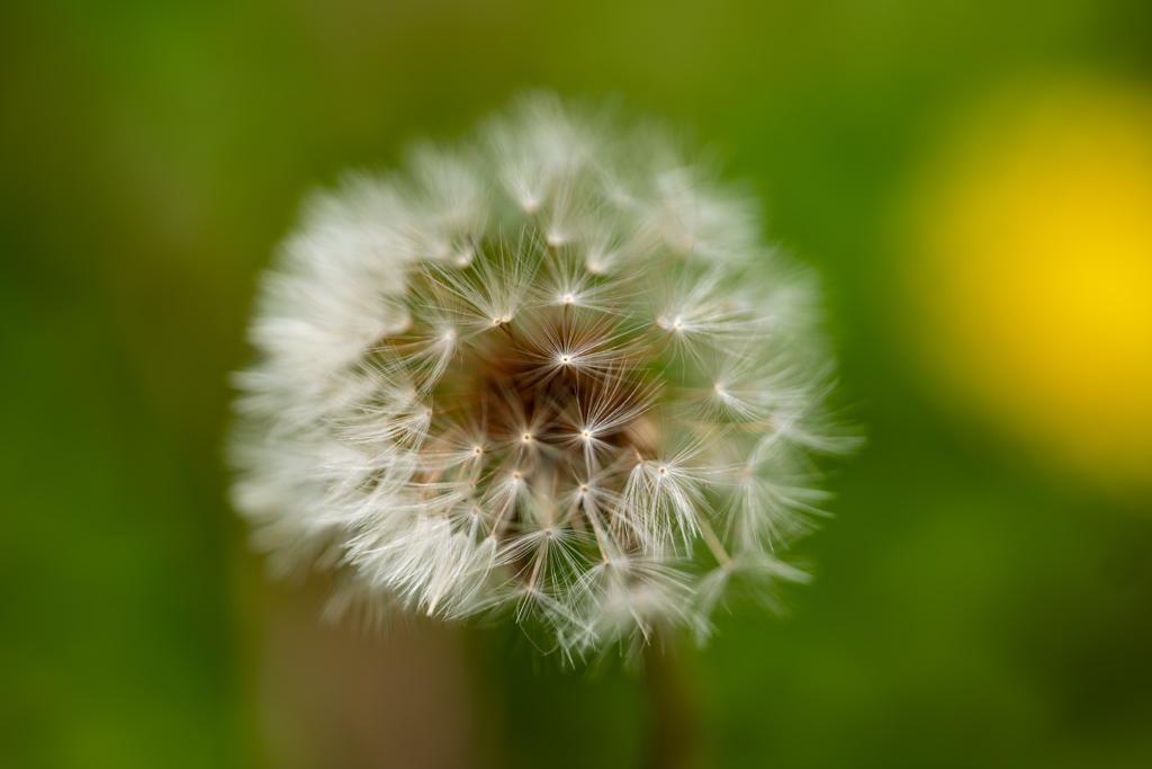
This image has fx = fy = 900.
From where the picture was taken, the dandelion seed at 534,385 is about 59mm away.
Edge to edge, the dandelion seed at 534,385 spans 40mm.
